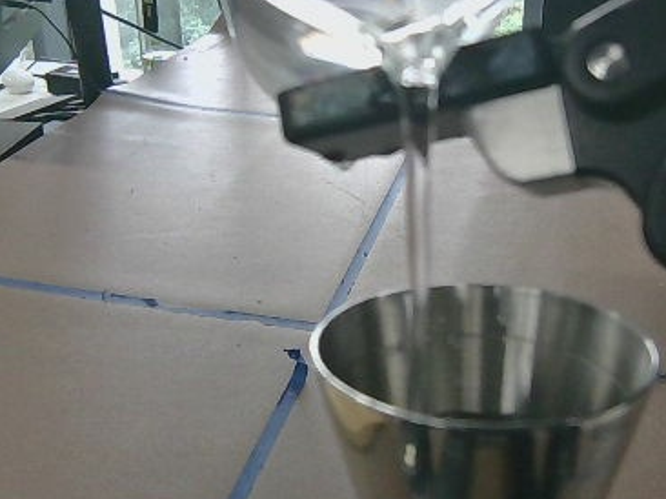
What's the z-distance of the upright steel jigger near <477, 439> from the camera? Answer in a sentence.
It's roughly 0.169 m from the lens.
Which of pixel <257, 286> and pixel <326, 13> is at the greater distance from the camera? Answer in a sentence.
The more distant is pixel <257, 286>.
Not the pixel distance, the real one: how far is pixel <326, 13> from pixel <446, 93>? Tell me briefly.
About 0.019 m apart.
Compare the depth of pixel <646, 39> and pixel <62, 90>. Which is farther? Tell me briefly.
Pixel <62, 90>, I'd say.
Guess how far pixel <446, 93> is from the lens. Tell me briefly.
Maybe 0.112 m.
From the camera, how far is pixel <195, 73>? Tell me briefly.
1.145 m, roughly.
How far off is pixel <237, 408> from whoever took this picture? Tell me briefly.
Roughly 0.547 m.
